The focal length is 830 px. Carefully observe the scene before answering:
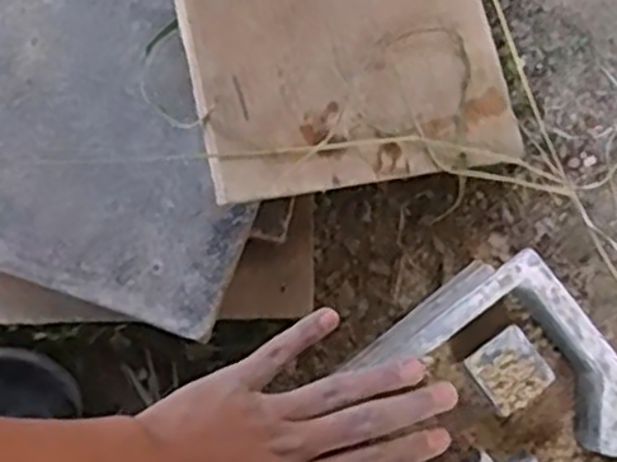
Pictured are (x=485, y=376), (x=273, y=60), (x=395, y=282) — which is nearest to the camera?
(x=485, y=376)

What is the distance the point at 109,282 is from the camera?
0.545 metres

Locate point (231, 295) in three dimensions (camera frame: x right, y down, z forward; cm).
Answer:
(-5.5, 4.5, 59.5)

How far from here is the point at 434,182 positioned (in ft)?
2.074

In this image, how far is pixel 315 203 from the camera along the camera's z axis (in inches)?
24.38

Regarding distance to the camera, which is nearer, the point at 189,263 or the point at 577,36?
the point at 189,263

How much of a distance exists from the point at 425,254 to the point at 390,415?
188mm

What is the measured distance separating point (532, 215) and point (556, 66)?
0.121 metres

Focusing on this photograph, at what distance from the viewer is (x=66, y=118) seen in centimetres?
55.7

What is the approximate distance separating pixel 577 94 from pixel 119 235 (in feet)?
1.203

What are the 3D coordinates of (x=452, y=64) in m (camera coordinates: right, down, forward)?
(0.107, -0.124, 0.610)

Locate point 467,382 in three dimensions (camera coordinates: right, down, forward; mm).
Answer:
(98, 93, 518)

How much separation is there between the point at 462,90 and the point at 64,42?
0.947ft

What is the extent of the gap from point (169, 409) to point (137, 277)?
0.453ft

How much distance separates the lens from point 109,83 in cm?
56.1

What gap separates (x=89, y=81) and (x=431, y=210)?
0.880 feet

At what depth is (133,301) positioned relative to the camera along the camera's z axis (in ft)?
1.784

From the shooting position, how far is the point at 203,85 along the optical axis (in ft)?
1.682

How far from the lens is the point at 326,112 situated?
0.547 metres

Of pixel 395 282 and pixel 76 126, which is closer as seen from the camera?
pixel 76 126

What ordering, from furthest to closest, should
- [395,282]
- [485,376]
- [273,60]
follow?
[395,282], [273,60], [485,376]

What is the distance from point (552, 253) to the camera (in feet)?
2.072

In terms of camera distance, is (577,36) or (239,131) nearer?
(239,131)
